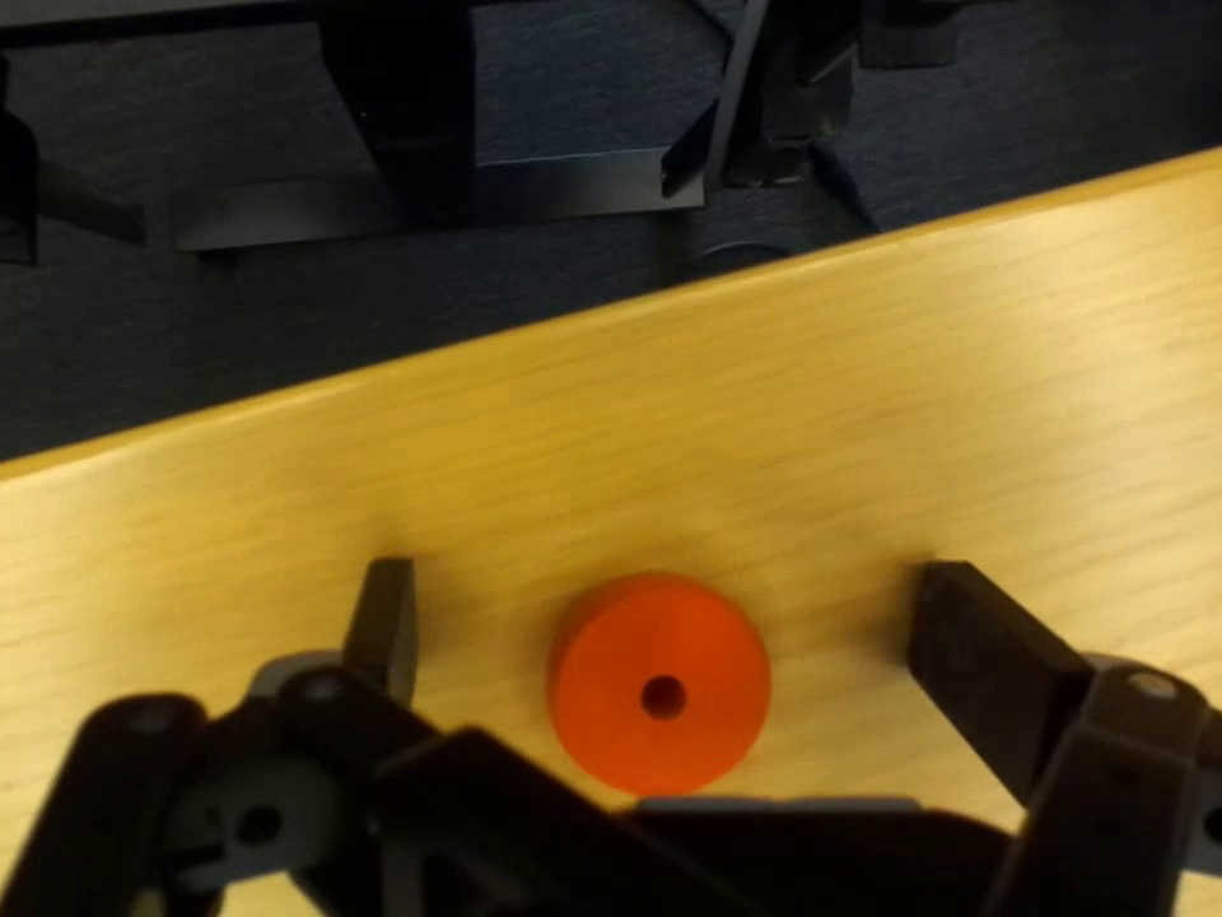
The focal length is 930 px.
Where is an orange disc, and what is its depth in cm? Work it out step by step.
Location: (661, 670)
Edge pixels: (556, 643), (760, 727)
Size in pixels = sqrt((760 - 556)^2 + (727 - 643)^2) = 221 px
Actual size: about 3.6 cm
Distance from the camera = focal length * actual size / size in pixels = 930 * 3.6 / 221 = 15.1 cm
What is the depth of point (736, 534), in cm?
15.9
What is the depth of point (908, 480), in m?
0.16
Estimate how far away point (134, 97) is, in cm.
111.1
